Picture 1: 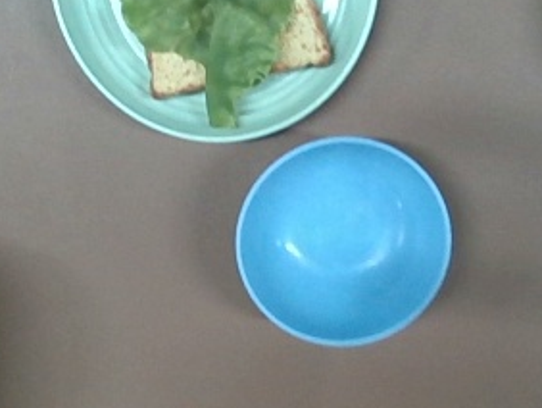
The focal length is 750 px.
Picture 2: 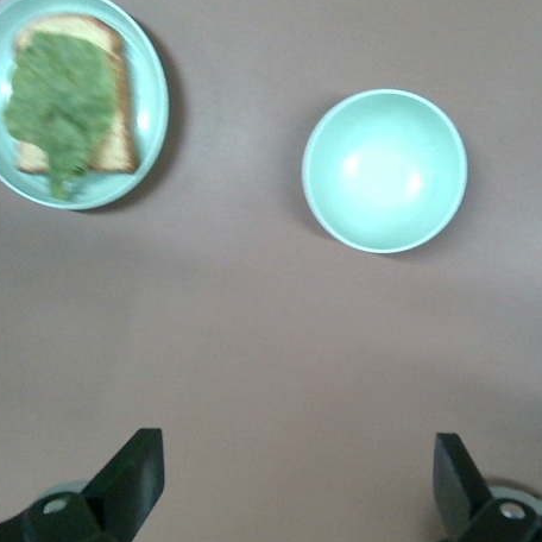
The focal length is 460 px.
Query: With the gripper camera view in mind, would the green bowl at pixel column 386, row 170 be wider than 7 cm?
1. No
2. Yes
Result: 2.
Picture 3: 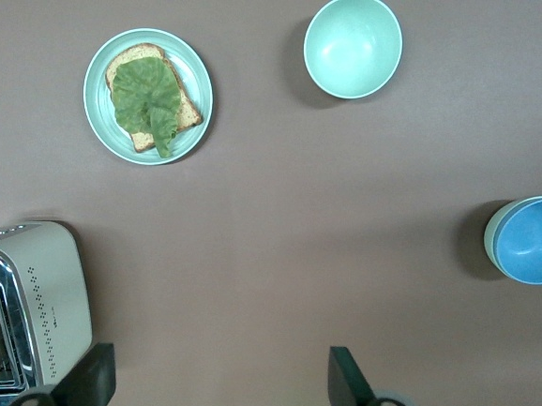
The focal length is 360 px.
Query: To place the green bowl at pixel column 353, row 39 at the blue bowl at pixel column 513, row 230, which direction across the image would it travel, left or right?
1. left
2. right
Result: 2.
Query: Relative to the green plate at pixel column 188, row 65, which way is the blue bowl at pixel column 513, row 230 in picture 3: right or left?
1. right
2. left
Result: 1.
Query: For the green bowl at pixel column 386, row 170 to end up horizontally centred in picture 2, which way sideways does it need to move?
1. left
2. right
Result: 1.
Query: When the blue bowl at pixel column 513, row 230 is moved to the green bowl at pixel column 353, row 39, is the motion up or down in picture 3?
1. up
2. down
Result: 1.
